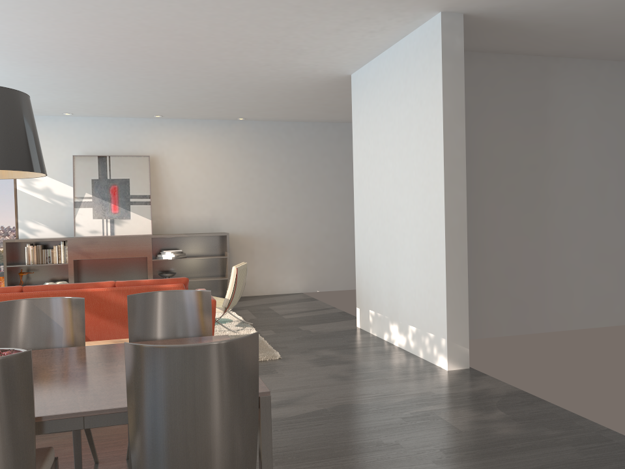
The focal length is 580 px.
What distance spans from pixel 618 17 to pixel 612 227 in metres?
2.60

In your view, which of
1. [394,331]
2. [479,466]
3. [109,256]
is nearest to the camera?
[479,466]

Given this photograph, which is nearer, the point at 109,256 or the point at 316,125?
the point at 109,256

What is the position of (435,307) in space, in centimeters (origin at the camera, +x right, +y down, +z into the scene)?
(113, 66, 529)

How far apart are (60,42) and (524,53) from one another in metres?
4.88

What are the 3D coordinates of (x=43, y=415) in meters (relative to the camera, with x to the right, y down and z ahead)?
(-0.94, 0.64, 2.02)

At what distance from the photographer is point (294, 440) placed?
3.59m

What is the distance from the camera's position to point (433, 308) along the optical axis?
17.5 ft

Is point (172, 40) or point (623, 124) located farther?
point (623, 124)

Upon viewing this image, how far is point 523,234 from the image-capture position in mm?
6522

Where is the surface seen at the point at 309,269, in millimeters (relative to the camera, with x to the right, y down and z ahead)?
(-60, 646, 10707)

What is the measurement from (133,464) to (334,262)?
887cm

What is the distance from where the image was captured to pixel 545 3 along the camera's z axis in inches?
193

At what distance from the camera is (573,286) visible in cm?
673

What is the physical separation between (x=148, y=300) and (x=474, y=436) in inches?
85.2

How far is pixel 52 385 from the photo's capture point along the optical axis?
7.88 ft

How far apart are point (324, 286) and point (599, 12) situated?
22.3ft

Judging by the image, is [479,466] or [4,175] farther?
[479,466]

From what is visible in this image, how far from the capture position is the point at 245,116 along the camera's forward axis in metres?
9.88

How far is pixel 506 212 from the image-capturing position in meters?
6.46

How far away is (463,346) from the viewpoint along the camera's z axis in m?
5.16

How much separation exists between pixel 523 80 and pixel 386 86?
5.27 feet

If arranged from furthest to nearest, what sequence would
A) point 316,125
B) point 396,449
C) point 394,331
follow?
point 316,125, point 394,331, point 396,449
